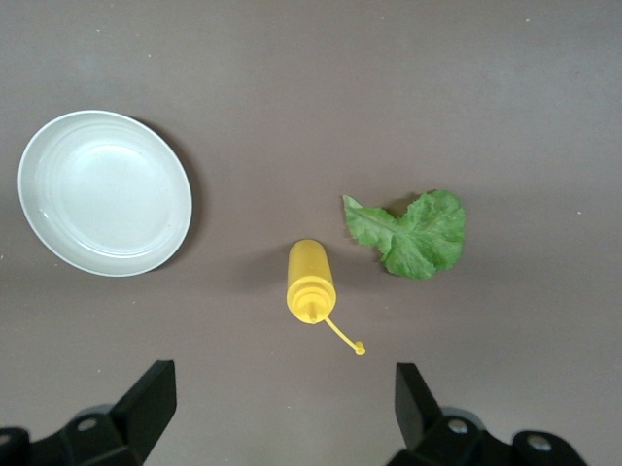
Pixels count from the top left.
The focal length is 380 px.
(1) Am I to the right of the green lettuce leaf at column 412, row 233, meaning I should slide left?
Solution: No
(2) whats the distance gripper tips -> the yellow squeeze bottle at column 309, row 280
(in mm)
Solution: My estimate: 199 mm.
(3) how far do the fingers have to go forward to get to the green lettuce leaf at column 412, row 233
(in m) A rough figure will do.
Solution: About 0.32 m, forward only.
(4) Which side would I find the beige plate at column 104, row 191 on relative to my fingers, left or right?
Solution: From what I can see, left.
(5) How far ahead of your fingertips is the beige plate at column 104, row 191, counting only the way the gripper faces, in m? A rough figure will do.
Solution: Roughly 0.30 m ahead of the tips.
